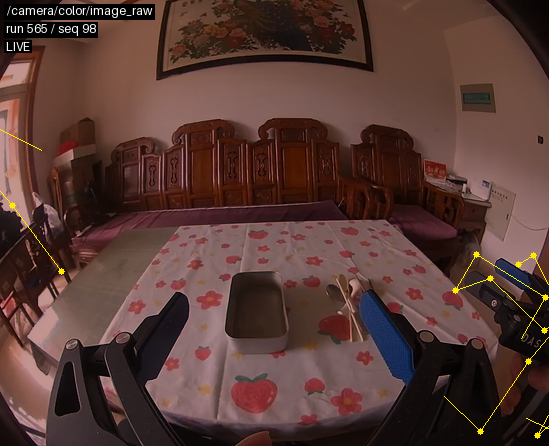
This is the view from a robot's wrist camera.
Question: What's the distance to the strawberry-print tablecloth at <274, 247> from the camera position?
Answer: 0.748 m

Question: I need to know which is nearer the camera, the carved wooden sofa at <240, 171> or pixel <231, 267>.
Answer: pixel <231, 267>

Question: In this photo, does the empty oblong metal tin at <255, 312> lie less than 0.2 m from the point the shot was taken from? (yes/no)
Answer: no

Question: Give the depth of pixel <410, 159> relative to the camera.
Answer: 1.454 m

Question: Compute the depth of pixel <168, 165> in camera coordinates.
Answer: 1.492 m

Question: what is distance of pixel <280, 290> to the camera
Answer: 0.518 m

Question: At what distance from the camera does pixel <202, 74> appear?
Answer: 1.257 m

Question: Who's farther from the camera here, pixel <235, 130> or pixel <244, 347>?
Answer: pixel <235, 130>

